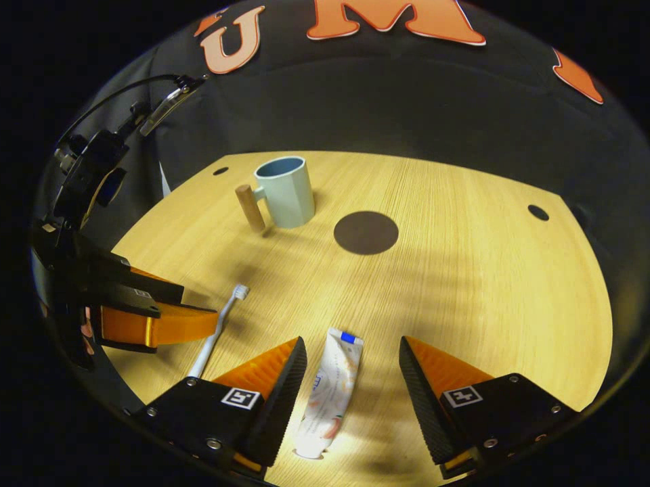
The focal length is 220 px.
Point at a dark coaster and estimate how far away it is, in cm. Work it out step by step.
Position in the image: (366, 230)
Edges: (334, 233), (397, 233)
Apparent size = 397 - 334 = 63 px
True size ~ 9.1 cm
Distance = focal length * true size / apparent size = 220 * 9.1 / 63 = 31.8 cm
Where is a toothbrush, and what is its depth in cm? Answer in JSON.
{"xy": [240, 291], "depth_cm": 23.7}
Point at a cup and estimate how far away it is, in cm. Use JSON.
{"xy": [291, 201], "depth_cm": 29.2}
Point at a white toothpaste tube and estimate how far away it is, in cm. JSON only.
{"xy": [342, 350], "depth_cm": 17.3}
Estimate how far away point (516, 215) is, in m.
0.323
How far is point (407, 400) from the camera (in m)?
0.149
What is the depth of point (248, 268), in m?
0.271
